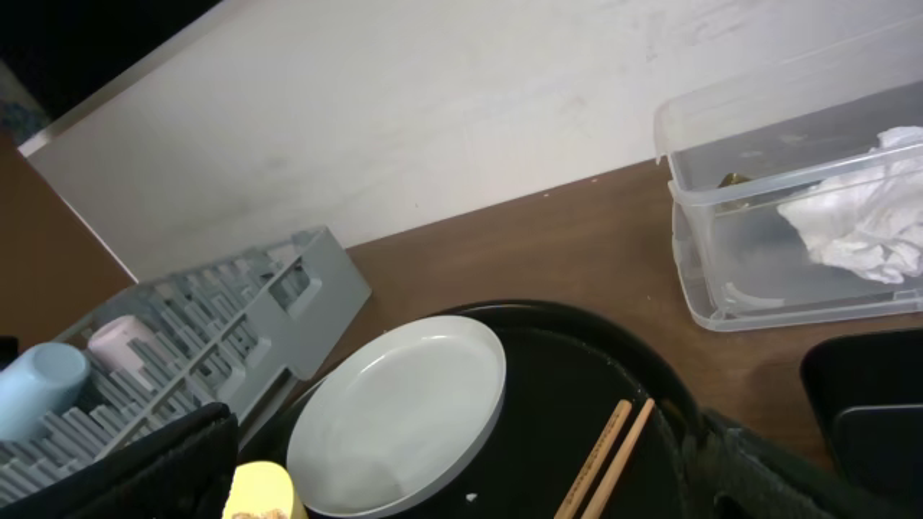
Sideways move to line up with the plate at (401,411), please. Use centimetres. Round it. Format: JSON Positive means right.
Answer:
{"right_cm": -5}
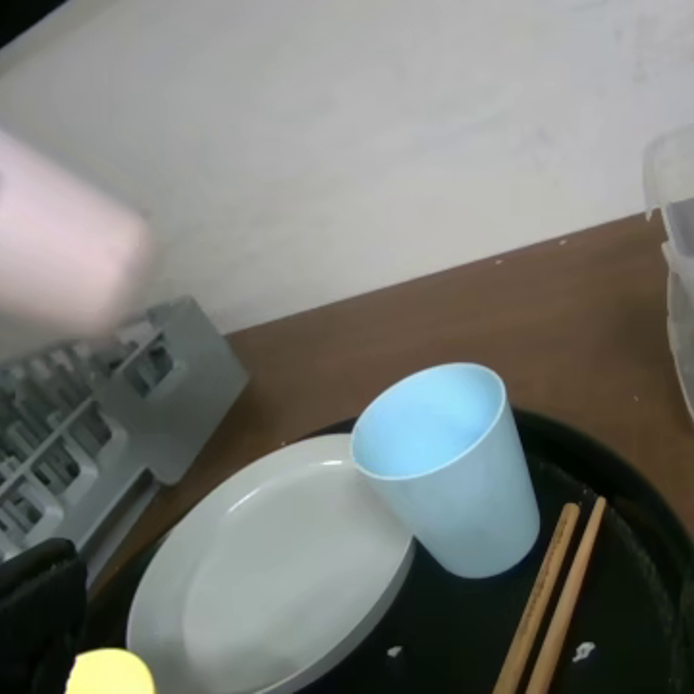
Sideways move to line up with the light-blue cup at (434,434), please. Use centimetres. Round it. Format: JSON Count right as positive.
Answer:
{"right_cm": 3}
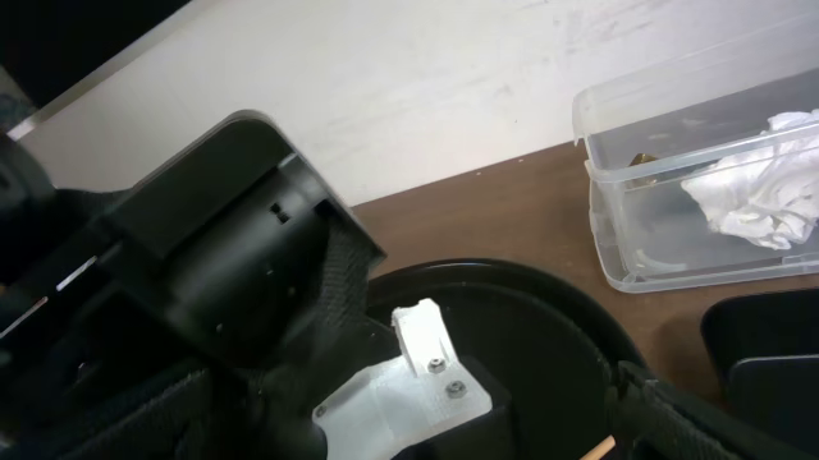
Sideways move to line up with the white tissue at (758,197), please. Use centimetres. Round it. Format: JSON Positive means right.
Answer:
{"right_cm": 22}
